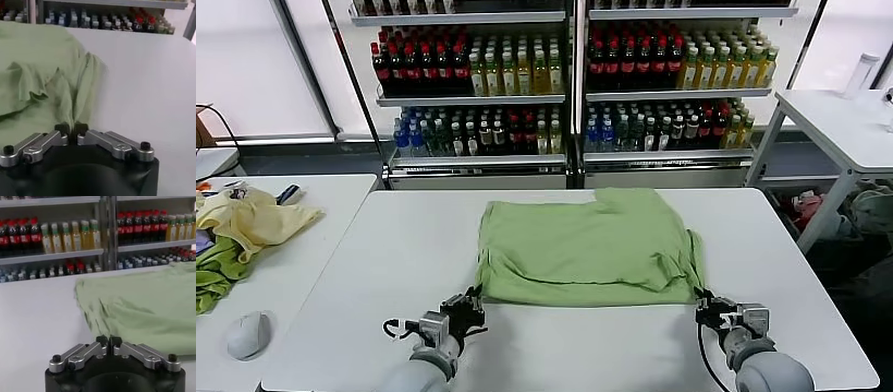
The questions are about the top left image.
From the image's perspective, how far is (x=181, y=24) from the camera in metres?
1.808

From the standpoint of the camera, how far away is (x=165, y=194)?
7.32 inches

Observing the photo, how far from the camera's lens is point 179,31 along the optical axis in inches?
72.10

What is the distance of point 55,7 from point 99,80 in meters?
1.313

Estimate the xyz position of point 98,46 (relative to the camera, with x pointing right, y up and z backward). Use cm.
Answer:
(0.0, 10.6, -43.2)

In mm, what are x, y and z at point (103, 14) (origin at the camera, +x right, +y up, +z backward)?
(36, 608, -1511)

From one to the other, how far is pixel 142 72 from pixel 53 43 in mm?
183

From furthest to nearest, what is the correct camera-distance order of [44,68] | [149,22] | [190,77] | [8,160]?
[149,22]
[190,77]
[44,68]
[8,160]

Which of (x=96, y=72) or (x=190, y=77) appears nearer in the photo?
(x=96, y=72)

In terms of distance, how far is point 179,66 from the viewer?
403 millimetres

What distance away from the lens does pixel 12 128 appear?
24.2 centimetres

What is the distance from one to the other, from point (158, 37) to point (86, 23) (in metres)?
0.862

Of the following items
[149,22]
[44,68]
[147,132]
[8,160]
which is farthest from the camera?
[149,22]

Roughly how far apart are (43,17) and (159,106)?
4.170 feet

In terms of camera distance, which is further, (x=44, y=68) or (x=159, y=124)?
(x=44, y=68)

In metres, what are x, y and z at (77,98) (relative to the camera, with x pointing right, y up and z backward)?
(-0.028, 0.000, -0.268)

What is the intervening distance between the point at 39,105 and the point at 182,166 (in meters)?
0.175

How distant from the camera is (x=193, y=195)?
0.190m

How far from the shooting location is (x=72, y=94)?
276mm

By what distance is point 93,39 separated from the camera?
463 millimetres

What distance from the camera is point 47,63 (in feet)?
1.103

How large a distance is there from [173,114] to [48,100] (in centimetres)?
16.2

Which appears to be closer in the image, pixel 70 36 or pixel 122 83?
pixel 122 83
